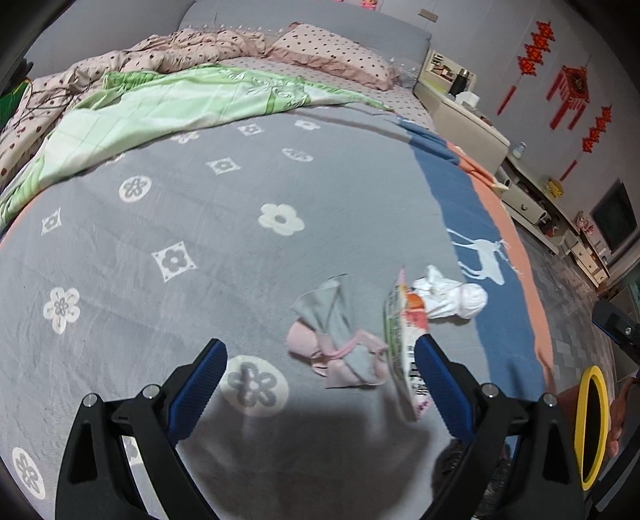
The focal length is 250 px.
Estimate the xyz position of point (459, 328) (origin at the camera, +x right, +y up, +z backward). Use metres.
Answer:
(0.144, -0.057, -0.222)

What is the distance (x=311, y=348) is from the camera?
151 mm

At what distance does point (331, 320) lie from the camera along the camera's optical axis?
0.144 metres

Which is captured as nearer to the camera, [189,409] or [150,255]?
[189,409]

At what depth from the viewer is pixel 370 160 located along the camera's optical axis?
0.374 meters

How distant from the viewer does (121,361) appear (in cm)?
12.7

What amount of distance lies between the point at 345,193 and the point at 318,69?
1.307 m

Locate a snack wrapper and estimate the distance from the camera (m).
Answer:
(402, 352), 0.167 m

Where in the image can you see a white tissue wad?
(454,296)

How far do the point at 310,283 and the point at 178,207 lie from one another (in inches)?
6.42

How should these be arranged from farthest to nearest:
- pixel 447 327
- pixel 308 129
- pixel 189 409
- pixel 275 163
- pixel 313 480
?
1. pixel 308 129
2. pixel 275 163
3. pixel 447 327
4. pixel 313 480
5. pixel 189 409

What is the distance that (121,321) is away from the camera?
0.145m

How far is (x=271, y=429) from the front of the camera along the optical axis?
0.134 meters

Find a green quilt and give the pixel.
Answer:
(180, 100)

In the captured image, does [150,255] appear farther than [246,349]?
Yes

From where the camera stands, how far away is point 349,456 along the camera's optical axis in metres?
0.133

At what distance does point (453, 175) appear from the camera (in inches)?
16.58

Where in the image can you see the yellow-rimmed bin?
(592, 428)

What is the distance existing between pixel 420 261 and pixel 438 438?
0.187 m

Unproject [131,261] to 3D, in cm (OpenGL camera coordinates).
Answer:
(-17.2, 1.0, -17.6)

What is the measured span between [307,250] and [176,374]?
0.569 feet
